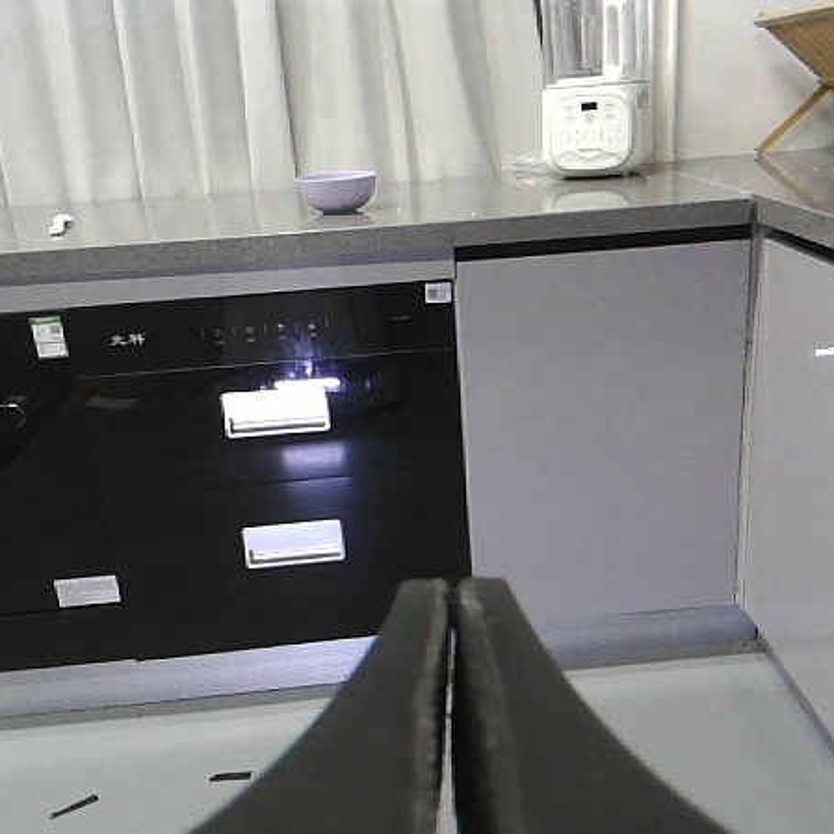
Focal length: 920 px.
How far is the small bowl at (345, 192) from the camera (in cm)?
146.2
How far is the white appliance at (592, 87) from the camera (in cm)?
164.5
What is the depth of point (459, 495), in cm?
153.2
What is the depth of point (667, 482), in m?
1.55
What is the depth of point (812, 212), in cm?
119.3
